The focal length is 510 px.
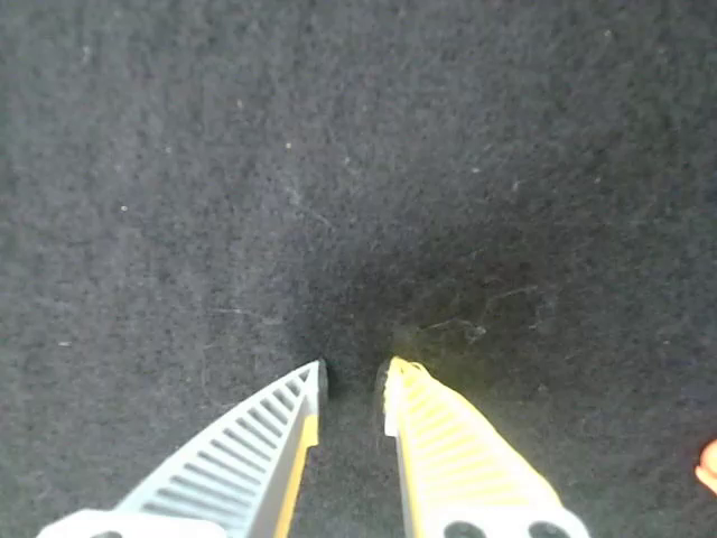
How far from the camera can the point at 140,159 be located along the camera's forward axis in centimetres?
11.7

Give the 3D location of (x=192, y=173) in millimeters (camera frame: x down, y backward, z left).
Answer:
(-21, -118, 36)

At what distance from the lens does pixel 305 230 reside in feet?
0.399

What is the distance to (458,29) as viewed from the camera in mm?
101

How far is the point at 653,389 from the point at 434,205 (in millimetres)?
78

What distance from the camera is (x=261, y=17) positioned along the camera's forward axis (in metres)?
0.103

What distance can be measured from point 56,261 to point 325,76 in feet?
0.272

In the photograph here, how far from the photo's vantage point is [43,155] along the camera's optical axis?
0.118 metres

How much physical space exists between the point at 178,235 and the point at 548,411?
10.8 cm

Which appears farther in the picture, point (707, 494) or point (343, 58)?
point (707, 494)

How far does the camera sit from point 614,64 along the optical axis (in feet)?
0.333

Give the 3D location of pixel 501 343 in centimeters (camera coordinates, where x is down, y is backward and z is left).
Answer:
(2.0, -13.1, -4.0)

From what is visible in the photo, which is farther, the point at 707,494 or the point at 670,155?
the point at 707,494

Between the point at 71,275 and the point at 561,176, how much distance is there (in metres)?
0.122

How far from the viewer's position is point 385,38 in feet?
0.336

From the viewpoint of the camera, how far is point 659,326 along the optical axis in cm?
12.7

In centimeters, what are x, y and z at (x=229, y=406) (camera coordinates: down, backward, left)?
(4.1, -14.6, 3.4)

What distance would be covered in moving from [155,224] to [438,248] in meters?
0.069

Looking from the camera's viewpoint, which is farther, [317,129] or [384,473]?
[384,473]

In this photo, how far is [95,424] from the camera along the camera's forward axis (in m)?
0.153

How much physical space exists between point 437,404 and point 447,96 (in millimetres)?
63
